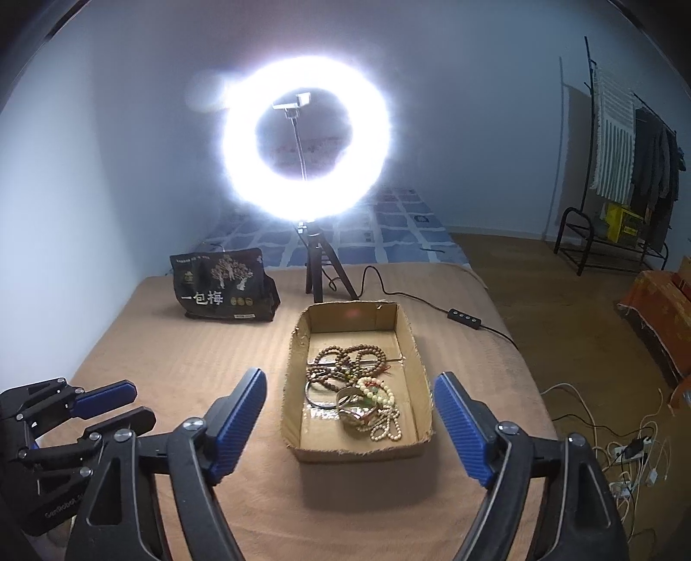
- How far away from the viewer does point <205, 372> sit in centimeters? Tell me briefly.
- Along the camera's viewing axis, point <205, 372> is 41.2cm out.
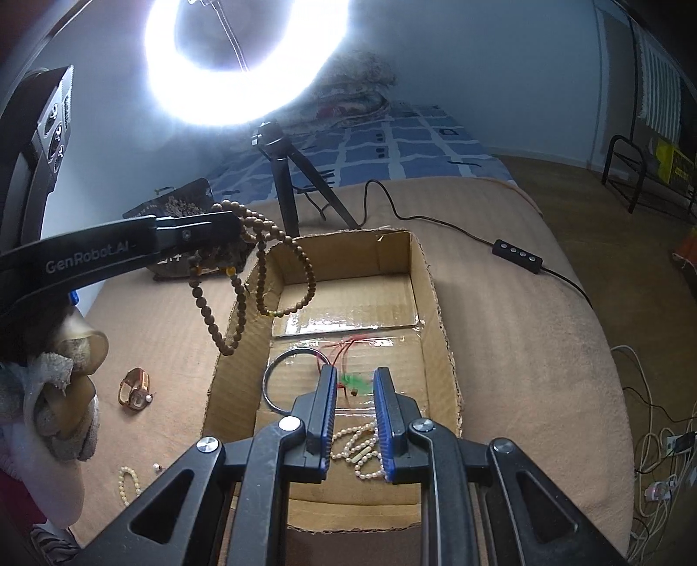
- How far away from the viewer does point <529, 342> sit in centimeters? Tell me briefly.
- Along the camera's viewing axis, point <529, 342> is 22.4cm out.
